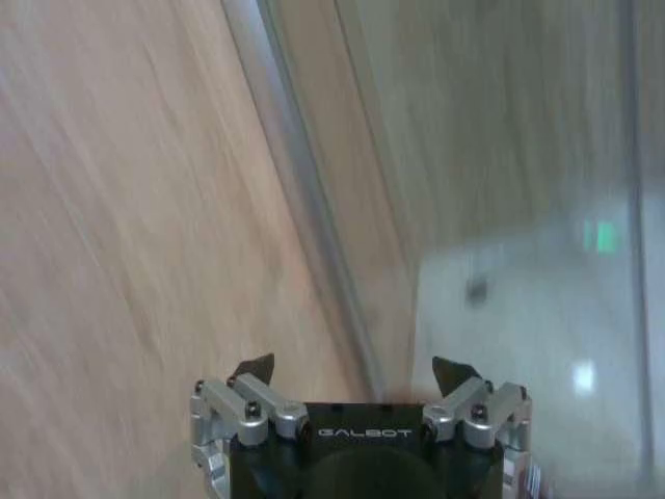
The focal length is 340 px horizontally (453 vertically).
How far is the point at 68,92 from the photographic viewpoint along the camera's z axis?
0.195m

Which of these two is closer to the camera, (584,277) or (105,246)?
(105,246)

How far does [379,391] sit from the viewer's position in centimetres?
45.9

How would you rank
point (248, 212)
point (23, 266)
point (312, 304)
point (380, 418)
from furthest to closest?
point (312, 304), point (248, 212), point (23, 266), point (380, 418)

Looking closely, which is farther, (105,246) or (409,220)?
(409,220)

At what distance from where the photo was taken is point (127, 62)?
0.235m

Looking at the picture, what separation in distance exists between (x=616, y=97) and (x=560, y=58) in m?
0.057

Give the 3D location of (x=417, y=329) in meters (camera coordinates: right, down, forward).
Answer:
(0.099, 0.073, 0.430)

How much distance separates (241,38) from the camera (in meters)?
0.357

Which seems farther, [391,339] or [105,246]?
[391,339]

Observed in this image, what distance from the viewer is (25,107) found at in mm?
174

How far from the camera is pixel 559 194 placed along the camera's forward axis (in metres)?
0.348

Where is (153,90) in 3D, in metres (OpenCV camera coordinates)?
(-0.137, -0.089, 0.250)

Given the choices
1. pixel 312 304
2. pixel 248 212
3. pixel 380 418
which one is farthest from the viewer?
pixel 312 304

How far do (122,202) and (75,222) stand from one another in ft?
0.101

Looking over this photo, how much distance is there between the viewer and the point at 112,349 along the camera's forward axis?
0.629 ft

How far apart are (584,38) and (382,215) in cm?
22.3

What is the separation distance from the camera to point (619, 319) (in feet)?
1.223

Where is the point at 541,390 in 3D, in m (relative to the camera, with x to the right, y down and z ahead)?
(0.252, 0.128, 0.419)

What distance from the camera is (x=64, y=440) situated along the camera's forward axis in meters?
0.164

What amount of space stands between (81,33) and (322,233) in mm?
259

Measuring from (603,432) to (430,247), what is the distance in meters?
0.278

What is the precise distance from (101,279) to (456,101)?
322mm
